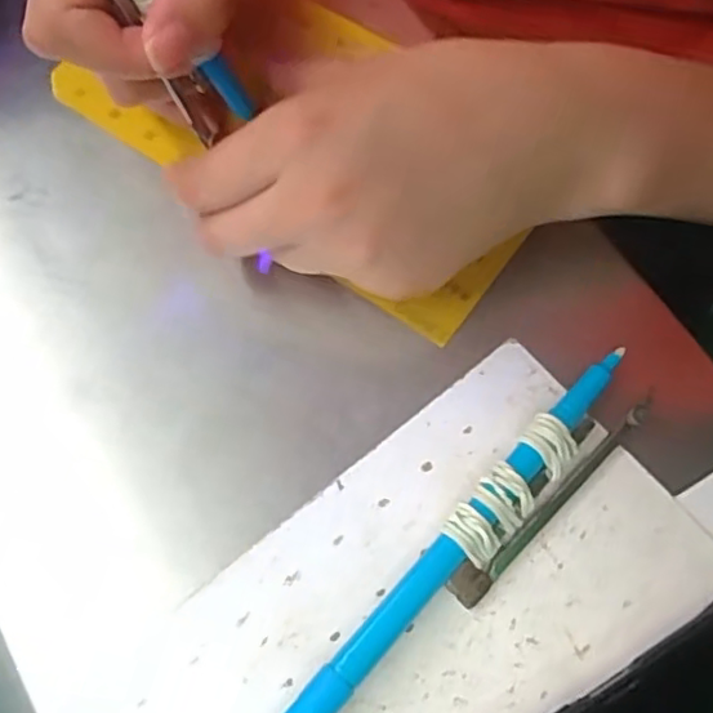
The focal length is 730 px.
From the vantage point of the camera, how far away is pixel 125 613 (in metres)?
0.218

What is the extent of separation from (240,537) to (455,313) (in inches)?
4.03

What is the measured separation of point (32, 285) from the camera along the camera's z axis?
0.265 meters

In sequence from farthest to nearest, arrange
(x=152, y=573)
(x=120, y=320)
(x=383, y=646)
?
(x=120, y=320)
(x=152, y=573)
(x=383, y=646)

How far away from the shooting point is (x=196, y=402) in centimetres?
24.5

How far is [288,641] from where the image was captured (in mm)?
213

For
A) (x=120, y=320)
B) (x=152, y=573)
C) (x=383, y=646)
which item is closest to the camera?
(x=383, y=646)

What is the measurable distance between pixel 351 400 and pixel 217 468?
4.9 cm

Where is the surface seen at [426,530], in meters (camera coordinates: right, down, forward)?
(0.021, 0.053, 0.225)

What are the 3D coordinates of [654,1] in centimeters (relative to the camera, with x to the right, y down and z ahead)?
(11.5, -13.7, 28.6)

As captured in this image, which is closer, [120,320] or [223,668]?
[223,668]

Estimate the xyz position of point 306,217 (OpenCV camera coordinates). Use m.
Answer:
(-0.015, -0.040, 0.213)

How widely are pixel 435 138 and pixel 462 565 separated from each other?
123 mm

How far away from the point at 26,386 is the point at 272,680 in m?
0.127

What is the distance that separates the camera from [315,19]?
305 millimetres

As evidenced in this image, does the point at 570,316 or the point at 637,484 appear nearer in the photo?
the point at 637,484

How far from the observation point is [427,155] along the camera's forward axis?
210mm

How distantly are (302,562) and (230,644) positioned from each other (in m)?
0.031

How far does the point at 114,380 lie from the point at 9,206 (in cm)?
8.6

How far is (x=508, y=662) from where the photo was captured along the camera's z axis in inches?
8.28

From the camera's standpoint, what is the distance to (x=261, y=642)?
0.213 meters

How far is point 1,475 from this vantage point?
23.5cm
